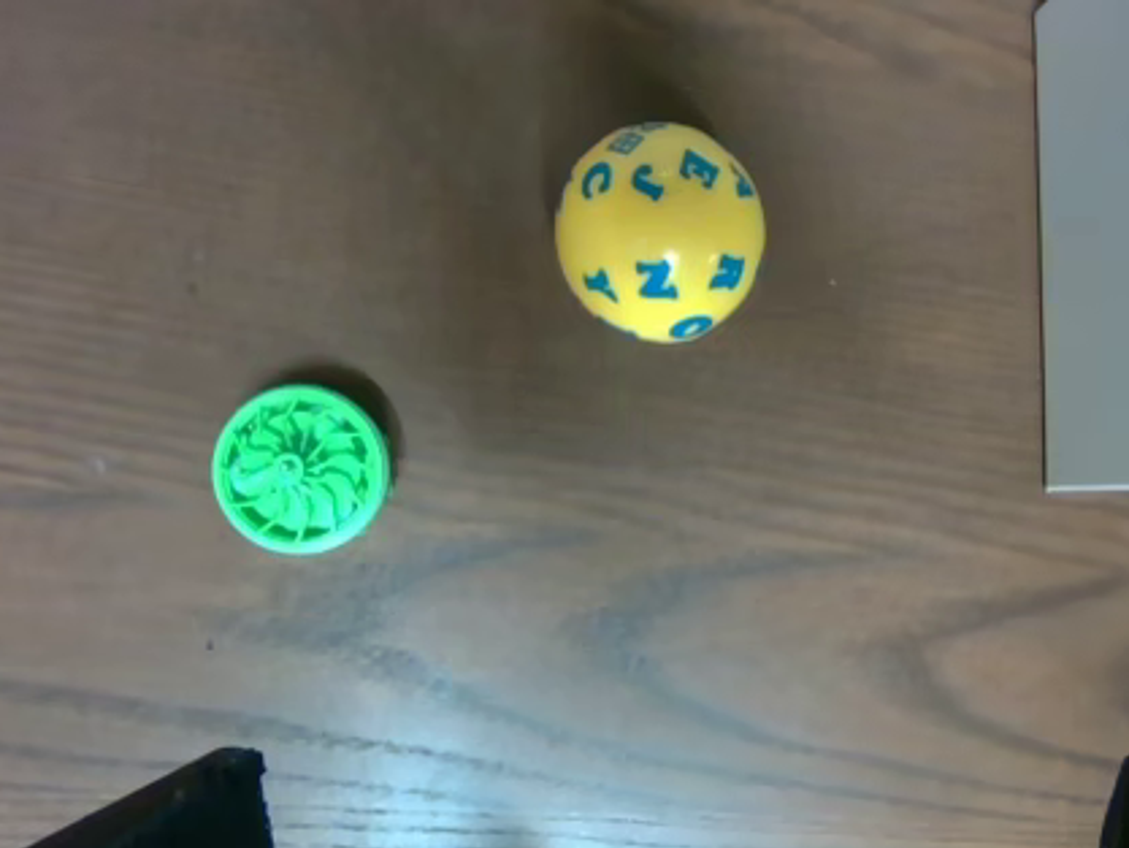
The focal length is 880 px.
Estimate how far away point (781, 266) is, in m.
0.319
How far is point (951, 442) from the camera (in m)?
0.330
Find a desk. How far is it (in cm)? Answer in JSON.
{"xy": [889, 675], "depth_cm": 32.5}
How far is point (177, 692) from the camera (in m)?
0.284
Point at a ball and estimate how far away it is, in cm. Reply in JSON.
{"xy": [656, 231], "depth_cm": 24.8}
